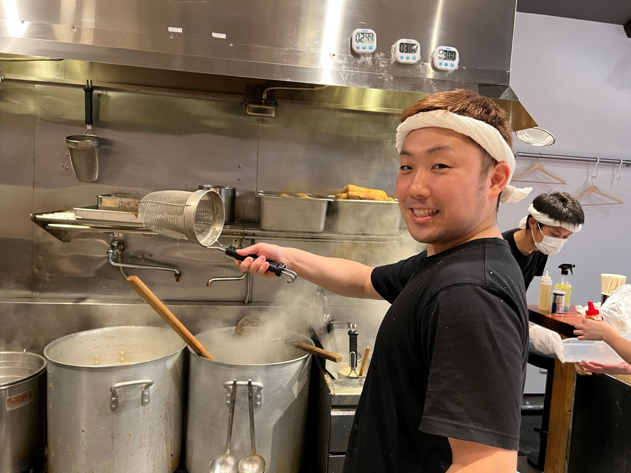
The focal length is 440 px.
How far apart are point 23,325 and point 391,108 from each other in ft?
7.23

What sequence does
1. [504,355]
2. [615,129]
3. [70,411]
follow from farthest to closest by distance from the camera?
[615,129], [70,411], [504,355]

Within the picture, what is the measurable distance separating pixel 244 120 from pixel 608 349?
215 cm

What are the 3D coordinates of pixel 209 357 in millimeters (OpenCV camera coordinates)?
(-448, 513, 1860)

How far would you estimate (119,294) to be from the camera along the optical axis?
2.32m

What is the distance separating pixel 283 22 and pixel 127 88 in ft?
2.91

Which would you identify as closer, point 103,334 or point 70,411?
point 70,411

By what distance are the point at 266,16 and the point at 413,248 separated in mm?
1341

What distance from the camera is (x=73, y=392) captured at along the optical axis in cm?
172

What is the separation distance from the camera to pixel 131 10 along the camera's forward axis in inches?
68.9

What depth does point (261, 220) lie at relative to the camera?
2123mm

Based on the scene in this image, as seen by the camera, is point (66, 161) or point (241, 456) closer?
point (241, 456)

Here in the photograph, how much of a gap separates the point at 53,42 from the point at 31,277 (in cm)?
122

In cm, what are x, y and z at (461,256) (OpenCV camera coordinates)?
(26, 4, 79)

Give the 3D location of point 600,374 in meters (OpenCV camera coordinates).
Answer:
(1.27, 0.62, 1.96)

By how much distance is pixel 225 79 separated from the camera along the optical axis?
229 centimetres

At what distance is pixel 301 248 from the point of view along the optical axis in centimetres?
242

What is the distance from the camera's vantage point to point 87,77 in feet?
7.17

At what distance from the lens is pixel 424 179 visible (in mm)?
824

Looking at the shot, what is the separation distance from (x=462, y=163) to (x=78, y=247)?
2.11 meters

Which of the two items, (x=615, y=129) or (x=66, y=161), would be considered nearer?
(x=66, y=161)

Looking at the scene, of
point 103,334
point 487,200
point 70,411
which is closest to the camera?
point 487,200

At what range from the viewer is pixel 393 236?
222 centimetres
